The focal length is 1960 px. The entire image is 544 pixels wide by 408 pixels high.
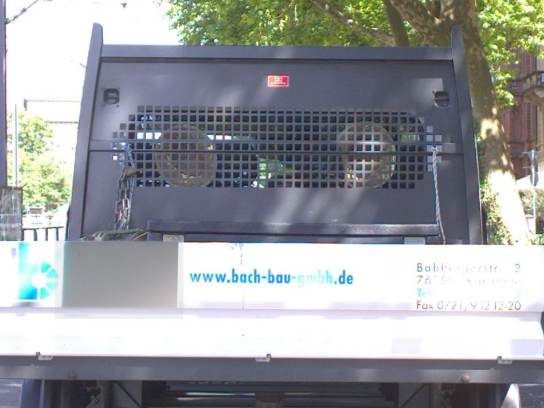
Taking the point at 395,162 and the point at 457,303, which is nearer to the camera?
the point at 457,303

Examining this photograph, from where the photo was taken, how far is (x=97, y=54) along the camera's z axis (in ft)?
30.5

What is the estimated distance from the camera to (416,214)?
9.20 meters

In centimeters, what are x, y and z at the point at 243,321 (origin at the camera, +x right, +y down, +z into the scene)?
(-10, 40, 681)

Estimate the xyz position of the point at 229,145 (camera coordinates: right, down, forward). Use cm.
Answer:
(-20, -27, 923)

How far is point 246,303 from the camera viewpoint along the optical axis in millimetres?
6834

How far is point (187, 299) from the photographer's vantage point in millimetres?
6801

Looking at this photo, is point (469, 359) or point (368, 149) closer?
point (469, 359)

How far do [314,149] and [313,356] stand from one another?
255 centimetres

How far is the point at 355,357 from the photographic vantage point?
22.2 ft

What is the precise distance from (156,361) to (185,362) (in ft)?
0.35

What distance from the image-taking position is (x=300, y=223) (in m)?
9.21

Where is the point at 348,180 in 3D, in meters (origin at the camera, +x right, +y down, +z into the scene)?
(0.36, -0.11, 9.28)

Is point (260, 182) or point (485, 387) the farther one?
point (260, 182)

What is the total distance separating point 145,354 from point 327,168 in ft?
8.49

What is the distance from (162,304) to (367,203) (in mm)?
2576

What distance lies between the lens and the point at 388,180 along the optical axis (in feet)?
30.4

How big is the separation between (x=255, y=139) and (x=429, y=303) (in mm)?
2590

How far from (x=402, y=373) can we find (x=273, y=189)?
2544 millimetres

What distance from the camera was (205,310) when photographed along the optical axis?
682 centimetres

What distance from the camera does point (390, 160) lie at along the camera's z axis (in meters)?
9.22
